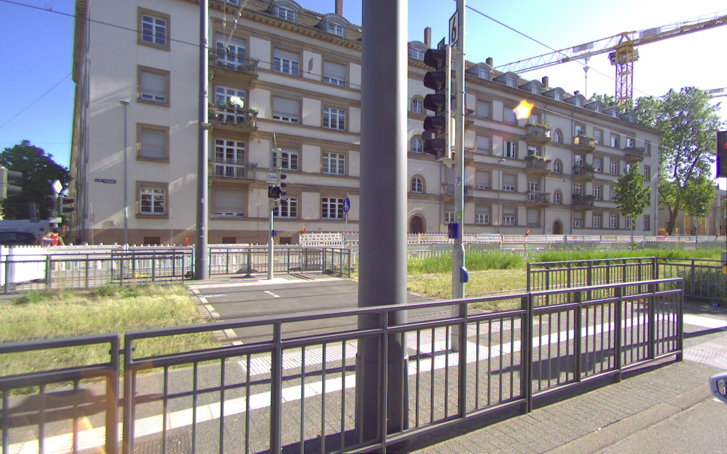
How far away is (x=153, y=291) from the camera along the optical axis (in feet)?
29.8

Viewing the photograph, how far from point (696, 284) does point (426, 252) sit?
32.4 ft

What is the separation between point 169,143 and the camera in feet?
71.7

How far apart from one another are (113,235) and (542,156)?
36781mm

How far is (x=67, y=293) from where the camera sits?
28.0 ft

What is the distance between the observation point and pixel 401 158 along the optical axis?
2557mm

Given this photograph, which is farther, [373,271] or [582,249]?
[582,249]

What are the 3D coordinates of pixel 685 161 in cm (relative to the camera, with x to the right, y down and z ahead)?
(4594, -940, 5366)

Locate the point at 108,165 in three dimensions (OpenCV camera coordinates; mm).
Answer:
(-14094, -3380, 20400)

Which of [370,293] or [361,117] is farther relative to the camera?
[370,293]

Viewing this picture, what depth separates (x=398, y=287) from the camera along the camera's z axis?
10066 millimetres

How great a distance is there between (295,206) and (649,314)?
2185cm

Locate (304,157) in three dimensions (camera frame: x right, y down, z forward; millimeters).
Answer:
(-4325, -4806, 25954)

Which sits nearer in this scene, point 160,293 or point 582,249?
point 160,293

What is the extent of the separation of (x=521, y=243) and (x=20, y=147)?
5639 centimetres

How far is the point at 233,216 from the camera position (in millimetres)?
23618

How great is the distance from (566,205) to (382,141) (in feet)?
146

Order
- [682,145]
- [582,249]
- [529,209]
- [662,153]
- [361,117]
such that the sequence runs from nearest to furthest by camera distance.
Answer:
[361,117] → [582,249] → [529,209] → [682,145] → [662,153]

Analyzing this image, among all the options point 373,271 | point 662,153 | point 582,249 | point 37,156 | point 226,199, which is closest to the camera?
point 373,271

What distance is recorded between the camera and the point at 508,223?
119 feet

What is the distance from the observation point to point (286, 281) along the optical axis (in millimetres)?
11161

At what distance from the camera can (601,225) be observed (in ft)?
146

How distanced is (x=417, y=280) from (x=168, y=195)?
56.0 ft
